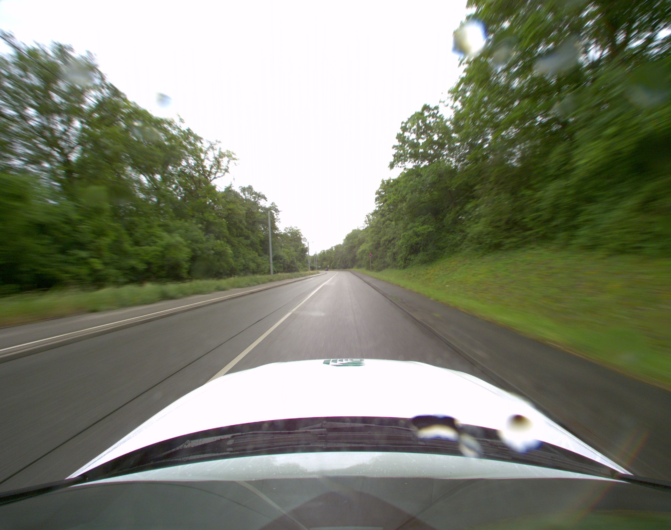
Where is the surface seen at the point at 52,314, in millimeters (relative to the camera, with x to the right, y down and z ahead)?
(-8624, 1495, 7518)

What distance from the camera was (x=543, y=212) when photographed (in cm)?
1112

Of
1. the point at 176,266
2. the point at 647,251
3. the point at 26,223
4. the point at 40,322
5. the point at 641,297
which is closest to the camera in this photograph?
the point at 641,297

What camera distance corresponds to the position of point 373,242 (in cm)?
4458

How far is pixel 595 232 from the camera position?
853 cm

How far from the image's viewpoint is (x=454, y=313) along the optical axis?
670 centimetres

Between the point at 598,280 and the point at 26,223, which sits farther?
the point at 26,223

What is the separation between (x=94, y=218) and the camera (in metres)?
13.1

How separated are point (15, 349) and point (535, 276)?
44.1ft

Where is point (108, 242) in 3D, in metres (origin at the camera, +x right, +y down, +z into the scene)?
(-11.81, -1.07, 12.80)

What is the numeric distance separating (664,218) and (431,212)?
2109 cm

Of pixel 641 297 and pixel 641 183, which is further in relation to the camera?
pixel 641 183

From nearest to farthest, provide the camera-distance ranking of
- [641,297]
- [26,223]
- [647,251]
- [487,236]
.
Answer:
[641,297]
[647,251]
[26,223]
[487,236]

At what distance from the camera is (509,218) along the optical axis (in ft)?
46.3

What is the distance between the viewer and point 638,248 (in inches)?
280

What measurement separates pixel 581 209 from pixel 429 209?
55.1 ft

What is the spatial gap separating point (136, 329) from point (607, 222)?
1426cm

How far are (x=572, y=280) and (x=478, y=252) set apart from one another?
30.7 feet

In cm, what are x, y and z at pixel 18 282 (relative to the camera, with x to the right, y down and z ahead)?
(-1290, 74, 1008)

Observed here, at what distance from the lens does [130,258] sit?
1536 cm

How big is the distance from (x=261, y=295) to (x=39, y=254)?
28.6 ft

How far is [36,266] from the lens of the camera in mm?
10532

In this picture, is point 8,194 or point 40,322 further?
point 8,194
